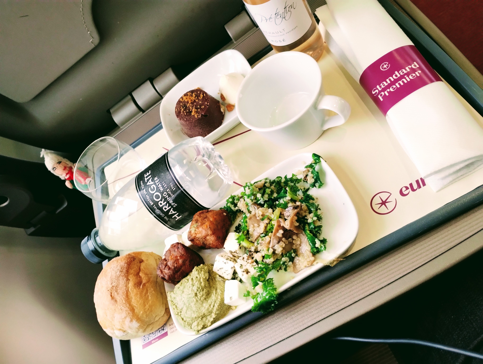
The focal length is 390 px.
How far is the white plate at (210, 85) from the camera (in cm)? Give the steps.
Endpoints: (164, 130), (251, 68)
True size ≈ 11.7 cm
Size in the image = √((251 − 164)² + (130 − 68)²) = 107 px
Depth = focal length × true size / size in the image = 390 × 11.7 / 107 = 42.6 cm
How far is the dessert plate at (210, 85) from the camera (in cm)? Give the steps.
Endpoints: (163, 128), (251, 67)
True size ≈ 11.7 cm
Size in the image = √((251 − 163)² + (128 − 67)²) = 107 px
Depth = focal length × true size / size in the image = 390 × 11.7 / 107 = 42.6 cm
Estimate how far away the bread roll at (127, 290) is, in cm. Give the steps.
Endpoints: (132, 251), (132, 338)
True size ≈ 8.0 cm
Size in the image = 338 − 251 = 87 px
Depth = focal length × true size / size in the image = 390 × 8.0 / 87 = 35.9 cm
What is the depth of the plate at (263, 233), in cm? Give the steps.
Endpoints: (173, 320), (342, 187)
True size ≈ 18.4 cm
Size in the image = √((342 − 173)² + (320 − 187)²) = 215 px
Depth = focal length × true size / size in the image = 390 × 18.4 / 215 = 33.4 cm
